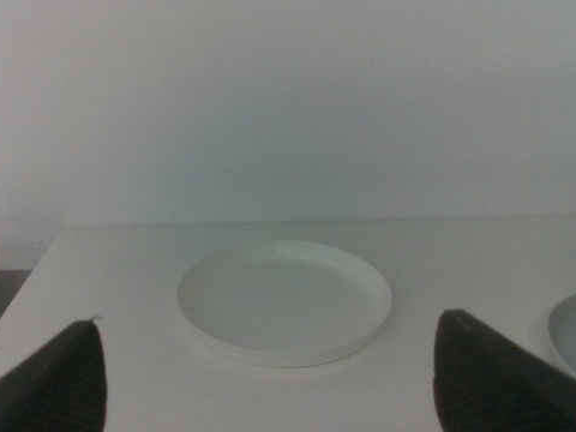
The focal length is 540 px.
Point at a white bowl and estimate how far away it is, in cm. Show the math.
Position in the image: (285, 298)
Opposite edges: (179, 304), (391, 304)
Size in the image = 391 - 179 = 212 px
Actual size ≈ 17.9 cm
Distance from the camera = focal length · actual size / size in the image = 540 · 17.9 / 212 = 45.6 cm
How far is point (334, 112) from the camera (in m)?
0.60
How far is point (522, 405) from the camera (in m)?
0.08
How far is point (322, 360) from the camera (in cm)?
40.2
